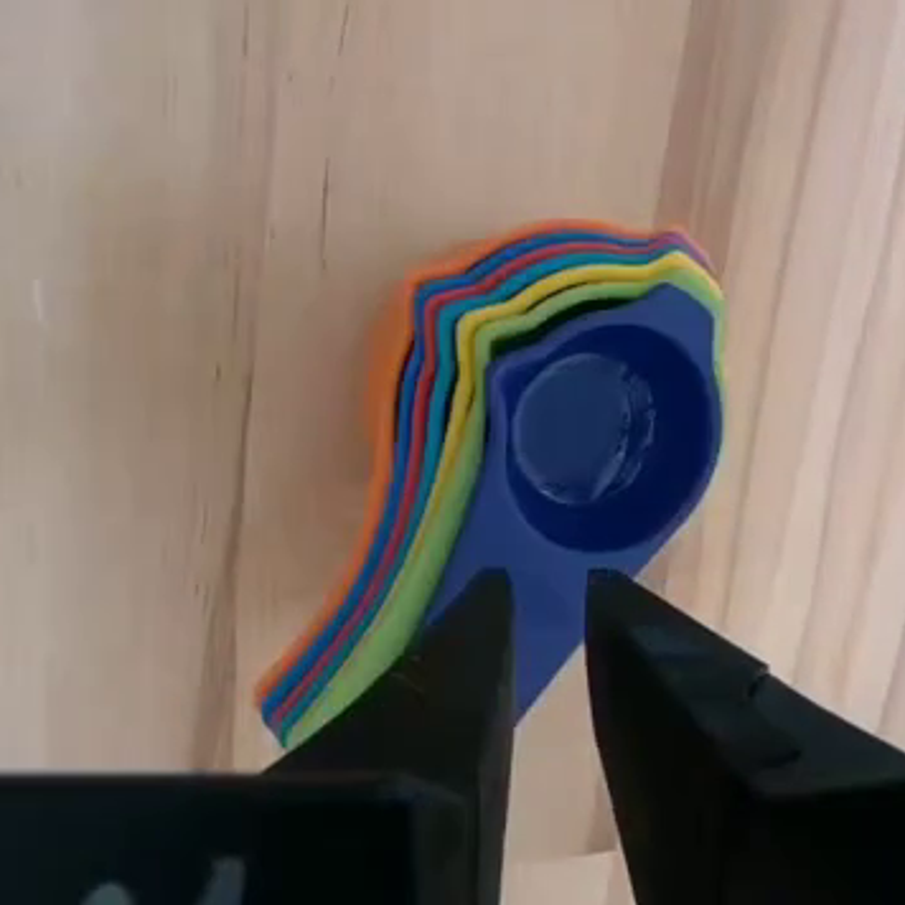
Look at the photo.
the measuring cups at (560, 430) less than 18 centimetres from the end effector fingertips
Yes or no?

yes

